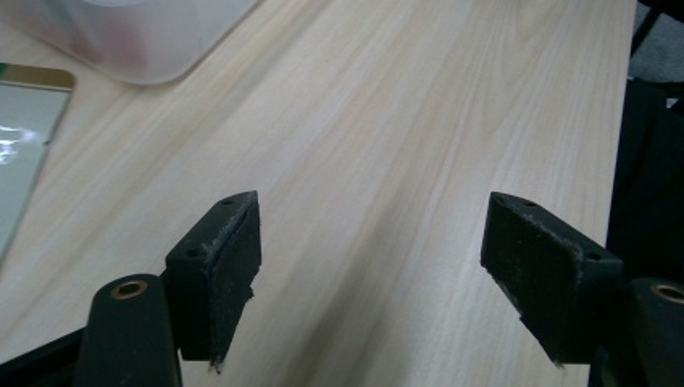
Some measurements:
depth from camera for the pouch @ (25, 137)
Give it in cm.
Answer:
13.8 cm
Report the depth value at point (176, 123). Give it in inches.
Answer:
6.0 in
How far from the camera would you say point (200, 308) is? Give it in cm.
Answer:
6.9 cm
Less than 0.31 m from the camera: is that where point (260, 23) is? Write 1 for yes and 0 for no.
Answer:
1
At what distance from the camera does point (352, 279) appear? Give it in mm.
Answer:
138 mm
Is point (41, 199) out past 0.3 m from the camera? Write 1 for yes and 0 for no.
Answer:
0
